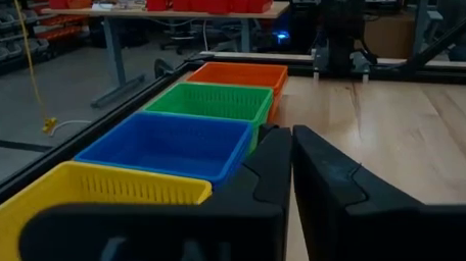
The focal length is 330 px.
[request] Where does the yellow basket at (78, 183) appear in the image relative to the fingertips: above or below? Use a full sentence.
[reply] The yellow basket at (78, 183) appears below the fingertips in the image.
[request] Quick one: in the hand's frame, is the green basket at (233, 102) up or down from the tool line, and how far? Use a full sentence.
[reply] The gripper's vertical error to the green basket at (233, 102), expressed in its own frame, is 15 centimetres down.
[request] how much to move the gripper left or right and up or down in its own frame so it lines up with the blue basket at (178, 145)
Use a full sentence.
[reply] The alignment correction needed for the blue basket at (178, 145) in the tool frame is 13 centimetres to the left and 17 centimetres down.
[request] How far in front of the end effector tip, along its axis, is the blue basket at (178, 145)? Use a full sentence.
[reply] Measured along the approach axis, the fingertips are short of the blue basket at (178, 145) by 29 centimetres.
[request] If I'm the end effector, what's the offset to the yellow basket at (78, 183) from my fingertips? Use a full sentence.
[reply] The arm brings its fingertips to the yellow basket at (78, 183) by translating the gripper 19 centimetres to the left, 14 centimetres down and 17 centimetres forward.
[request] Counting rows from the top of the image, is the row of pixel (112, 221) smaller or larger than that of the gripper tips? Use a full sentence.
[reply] The row number is larger for pixel (112, 221).
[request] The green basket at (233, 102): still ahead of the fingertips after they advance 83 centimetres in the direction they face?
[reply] no
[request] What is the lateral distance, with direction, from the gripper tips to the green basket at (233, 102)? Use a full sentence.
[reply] The horizontal offset in the image from the tool tip to the green basket at (233, 102) is 6 centimetres to the left.
